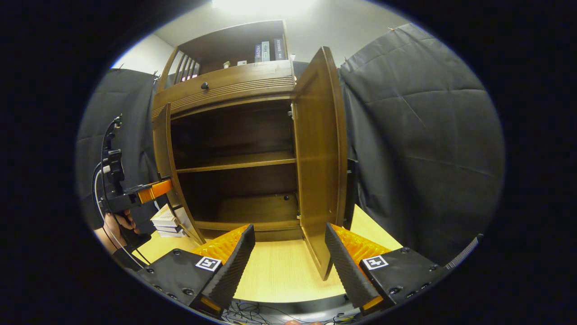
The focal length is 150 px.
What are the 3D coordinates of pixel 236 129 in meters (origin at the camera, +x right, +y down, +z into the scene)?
(-0.292, -0.229, 0.732)

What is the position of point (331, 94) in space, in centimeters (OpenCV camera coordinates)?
(4.6, -8.9, 13.5)

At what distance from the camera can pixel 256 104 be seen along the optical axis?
1.516ft

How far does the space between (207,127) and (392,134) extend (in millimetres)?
1182

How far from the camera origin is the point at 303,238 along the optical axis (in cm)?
54.0

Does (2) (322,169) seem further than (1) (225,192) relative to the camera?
No

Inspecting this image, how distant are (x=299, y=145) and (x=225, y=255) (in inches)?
13.82

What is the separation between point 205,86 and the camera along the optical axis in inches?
13.76

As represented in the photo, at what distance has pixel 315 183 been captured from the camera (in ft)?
0.872

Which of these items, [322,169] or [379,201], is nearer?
[322,169]

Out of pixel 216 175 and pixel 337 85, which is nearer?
pixel 337 85

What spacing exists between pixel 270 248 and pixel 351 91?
144.0 cm

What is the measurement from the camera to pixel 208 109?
39.5 cm

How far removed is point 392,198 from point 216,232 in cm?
115.5

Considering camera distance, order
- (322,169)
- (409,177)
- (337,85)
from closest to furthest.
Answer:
(337,85)
(322,169)
(409,177)

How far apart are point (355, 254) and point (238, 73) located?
55.1 cm

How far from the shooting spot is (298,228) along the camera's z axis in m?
0.549

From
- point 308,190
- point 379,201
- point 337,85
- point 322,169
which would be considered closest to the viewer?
point 337,85

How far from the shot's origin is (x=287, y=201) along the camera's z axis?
0.770m

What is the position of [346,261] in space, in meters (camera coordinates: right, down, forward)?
(0.039, 0.075, 0.073)

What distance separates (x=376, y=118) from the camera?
88.4 cm

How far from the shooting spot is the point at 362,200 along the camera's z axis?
46.17 inches

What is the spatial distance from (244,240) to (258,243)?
0.535 m
